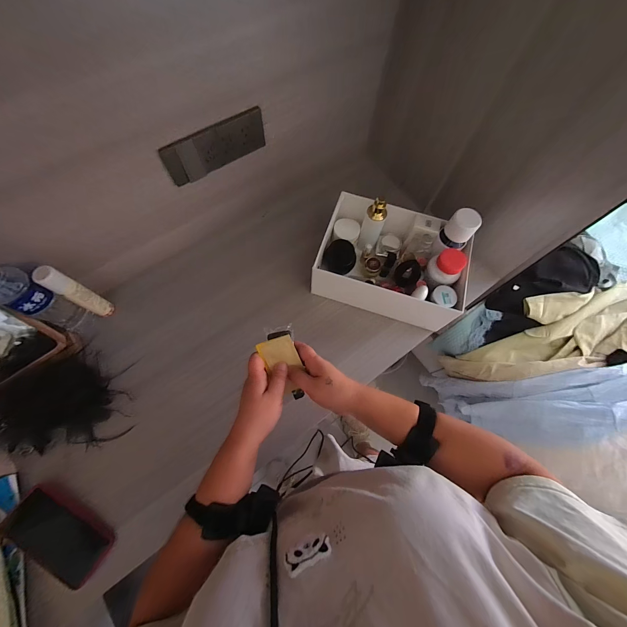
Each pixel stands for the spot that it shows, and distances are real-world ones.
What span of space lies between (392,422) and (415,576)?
182mm

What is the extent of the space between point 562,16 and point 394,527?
2.096ft

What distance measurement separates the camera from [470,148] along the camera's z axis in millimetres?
565

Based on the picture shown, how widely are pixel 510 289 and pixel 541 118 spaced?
19.97 inches

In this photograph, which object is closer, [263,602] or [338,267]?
[263,602]

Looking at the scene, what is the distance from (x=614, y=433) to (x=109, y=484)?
117.6cm

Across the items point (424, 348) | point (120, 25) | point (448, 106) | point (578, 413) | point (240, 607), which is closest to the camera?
point (240, 607)

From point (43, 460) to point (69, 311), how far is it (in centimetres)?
27.3

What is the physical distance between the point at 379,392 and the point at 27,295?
0.561 meters

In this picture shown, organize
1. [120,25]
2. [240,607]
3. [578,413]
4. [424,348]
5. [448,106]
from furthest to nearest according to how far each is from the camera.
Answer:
[424,348] → [578,413] → [448,106] → [120,25] → [240,607]

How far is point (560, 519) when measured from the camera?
24.9cm

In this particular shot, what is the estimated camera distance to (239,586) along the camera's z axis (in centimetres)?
23.7

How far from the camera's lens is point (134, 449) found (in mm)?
516

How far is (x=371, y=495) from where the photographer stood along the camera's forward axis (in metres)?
0.277

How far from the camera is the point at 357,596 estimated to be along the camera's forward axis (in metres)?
0.203

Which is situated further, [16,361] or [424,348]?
[424,348]

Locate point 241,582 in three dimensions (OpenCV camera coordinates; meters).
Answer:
(-0.061, 0.230, 0.240)

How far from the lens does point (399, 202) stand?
770 millimetres

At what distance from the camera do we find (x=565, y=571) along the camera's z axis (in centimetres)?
20.1

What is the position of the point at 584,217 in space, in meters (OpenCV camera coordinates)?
(0.461, -0.164, 0.478)

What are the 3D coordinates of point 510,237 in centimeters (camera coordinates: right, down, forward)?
(42.8, -16.4, 60.9)

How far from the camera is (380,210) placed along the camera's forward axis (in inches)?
22.51

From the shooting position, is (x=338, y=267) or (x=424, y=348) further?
(x=424, y=348)
